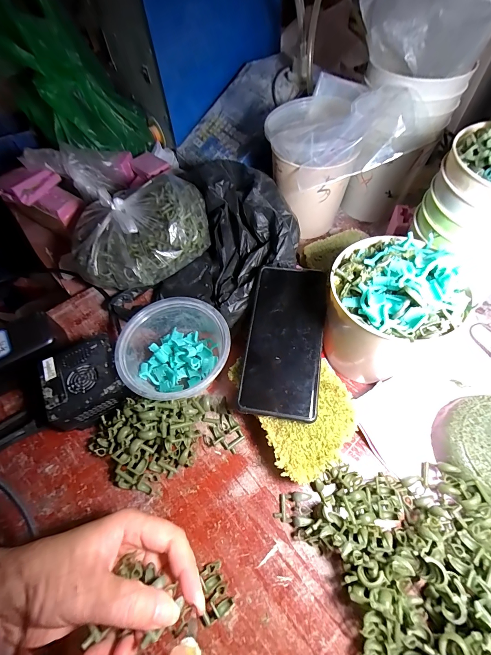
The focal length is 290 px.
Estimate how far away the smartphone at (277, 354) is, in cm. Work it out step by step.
Edges: (289, 268), (276, 418)
Actual size across the view ~ 15.3 cm
Size in the image = sqrt((289 - 276)**2 + (418 - 268)**2) = 151 px
Distance from the camera = focal length * actual size / size in the image = 290 * 15.3 / 151 = 29.4 cm
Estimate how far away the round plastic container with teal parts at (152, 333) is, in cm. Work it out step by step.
Edges: (114, 349), (230, 349)
Actual size across the view ~ 13.0 cm
Size in the image = 230 - 114 = 116 px
Distance from the camera = focal length * actual size / size in the image = 290 * 13.0 / 116 = 32.5 cm
